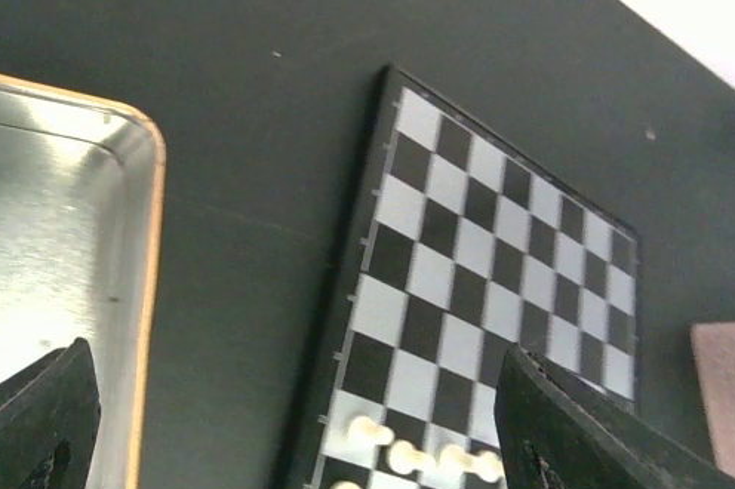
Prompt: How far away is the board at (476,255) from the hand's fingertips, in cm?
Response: 29.9 cm from the fingertips.

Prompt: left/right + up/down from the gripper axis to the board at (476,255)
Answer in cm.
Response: You'd move 11.1 cm to the right and 13.1 cm down.

